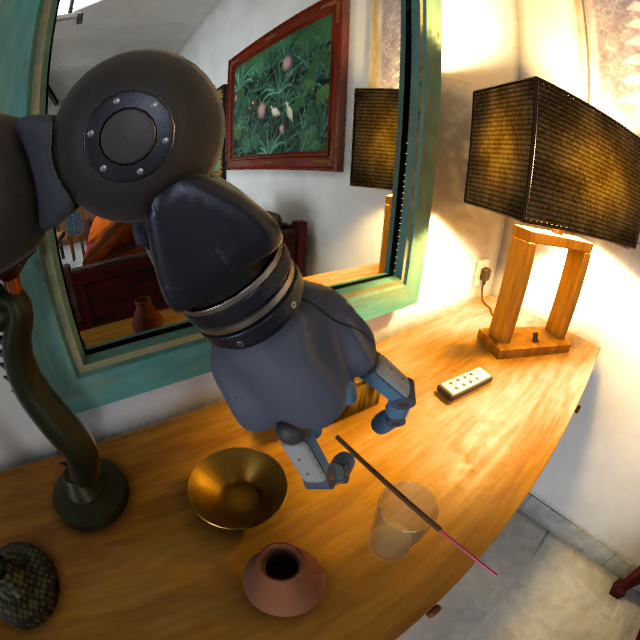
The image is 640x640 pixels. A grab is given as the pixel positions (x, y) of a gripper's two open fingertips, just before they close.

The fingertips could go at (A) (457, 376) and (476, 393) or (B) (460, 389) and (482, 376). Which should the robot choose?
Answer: A

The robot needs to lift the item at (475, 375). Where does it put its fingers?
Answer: [[453, 375], [478, 395]]

